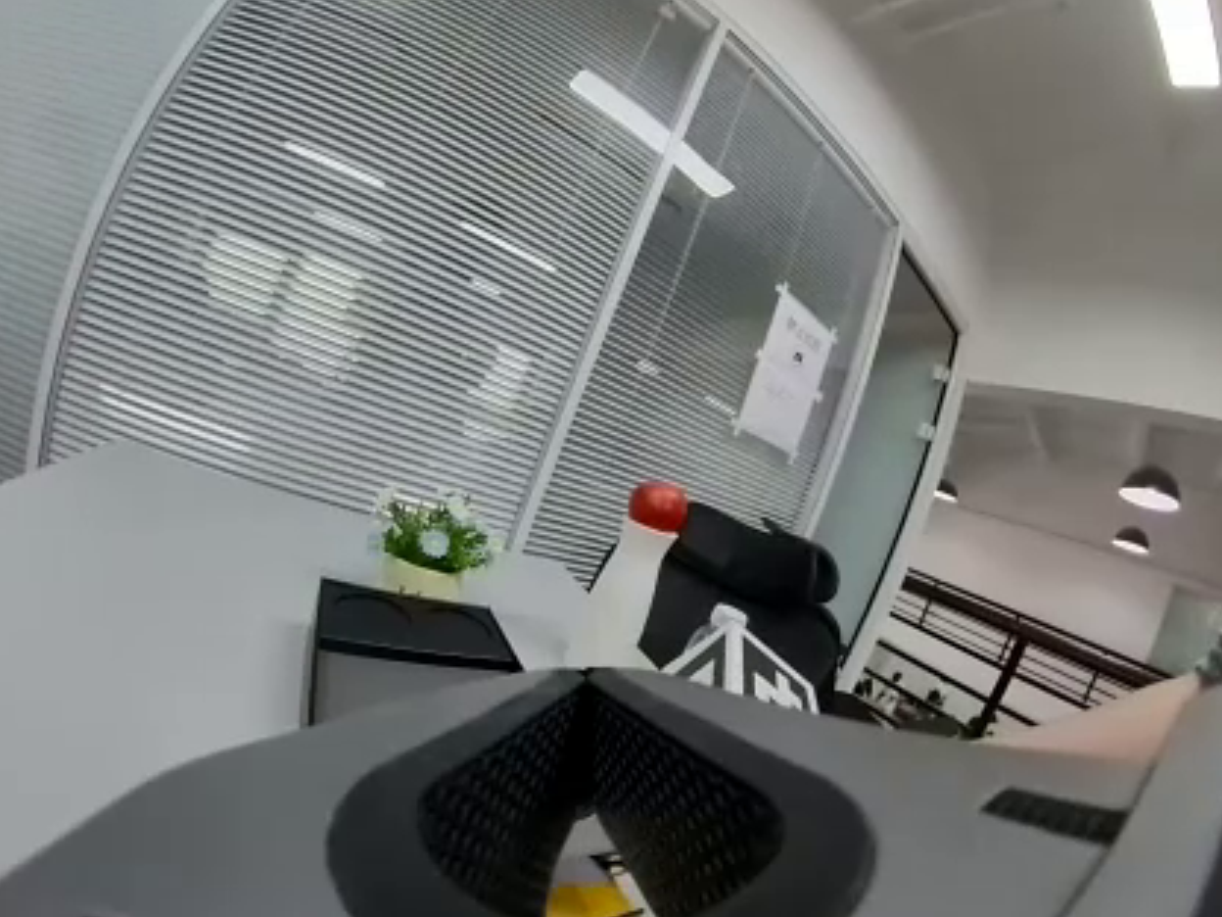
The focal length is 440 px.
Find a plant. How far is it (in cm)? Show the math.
Position in the image: (442, 536)
Edge pixels: (377, 533), (486, 533)
Size in pixels = 486 − 377 = 109 px
Real size ≈ 14.7 cm
Depth = focal length × real size / size in pixels = 440 × 14.7 / 109 = 59.3 cm
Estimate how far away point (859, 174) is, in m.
1.42
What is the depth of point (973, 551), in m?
3.73
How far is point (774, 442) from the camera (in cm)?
142.7
